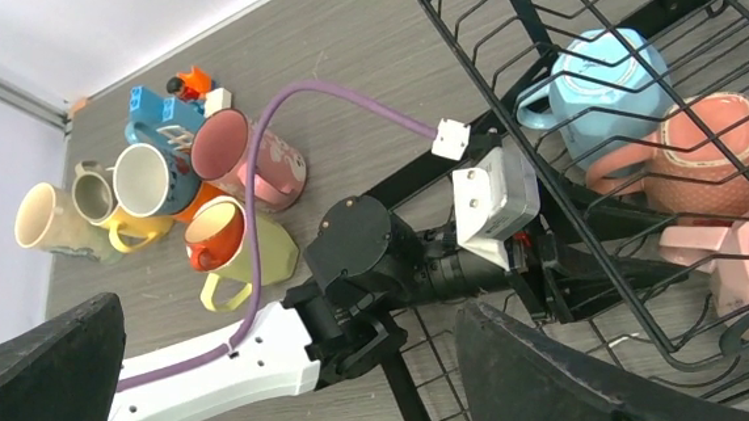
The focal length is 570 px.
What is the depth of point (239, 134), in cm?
61.4
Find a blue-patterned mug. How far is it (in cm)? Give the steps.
Pixel: (156, 182)
Edges: (157, 147), (157, 215)
Span in pixels = 215 − 147 = 68 px
True span ≈ 7.5 cm
Depth = focal length × true span / span in pixels = 570 × 7.5 / 68 = 62.9 cm
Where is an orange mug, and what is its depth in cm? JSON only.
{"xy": [214, 236], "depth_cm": 56.7}
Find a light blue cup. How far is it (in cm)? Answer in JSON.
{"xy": [597, 58], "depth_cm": 38.3}
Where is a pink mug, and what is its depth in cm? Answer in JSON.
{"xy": [218, 151], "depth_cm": 62.8}
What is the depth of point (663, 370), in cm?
41.5
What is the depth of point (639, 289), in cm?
39.6
